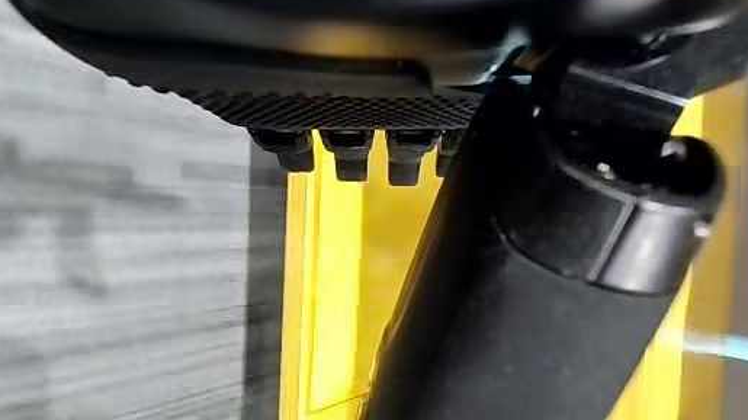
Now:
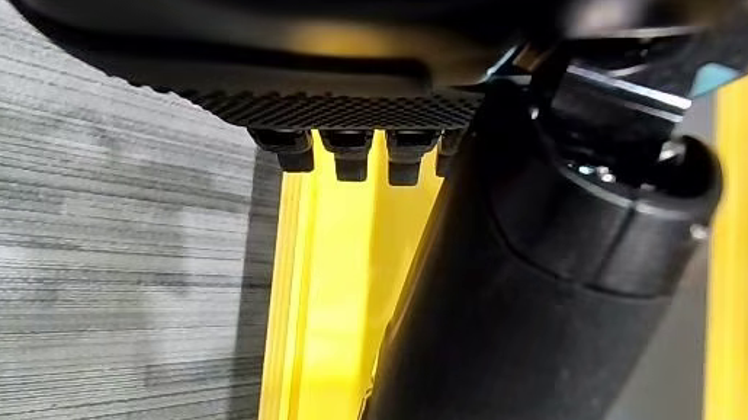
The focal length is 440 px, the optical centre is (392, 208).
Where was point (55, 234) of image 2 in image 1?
hidden
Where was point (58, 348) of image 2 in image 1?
[112, 155]
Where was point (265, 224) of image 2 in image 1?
hidden
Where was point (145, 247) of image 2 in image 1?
hidden
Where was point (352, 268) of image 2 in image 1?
hidden
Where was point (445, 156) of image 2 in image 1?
on the gripper
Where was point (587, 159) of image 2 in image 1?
on the gripper
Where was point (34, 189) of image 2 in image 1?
hidden
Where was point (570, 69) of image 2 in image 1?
on the gripper
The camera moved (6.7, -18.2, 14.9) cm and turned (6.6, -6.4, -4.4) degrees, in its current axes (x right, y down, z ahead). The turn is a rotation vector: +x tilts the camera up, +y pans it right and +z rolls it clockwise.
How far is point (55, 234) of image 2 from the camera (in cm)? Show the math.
Match in image 1: hidden, so can't triangulate
Depth ~ 49.1 cm
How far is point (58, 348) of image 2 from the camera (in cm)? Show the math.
Match in image 1: (112, 155)
Lens distortion: small
Without the rotation = (112, 155) rotated by (-6.6, 6.4, 4.4) degrees = (181, 190)
Parallax in y = 190 - 348 = -158 px
Pixels from centre = 190 - 208 = -18 px
Depth = (focal length * move down - pixels from centre * move ahead) / parallax = (440 * (-18.2) - (-18) * 14.9) / (-158) = (-8008 - (-268.2)) / (-158) = -7739.8 / (-158) = 49.0 cm
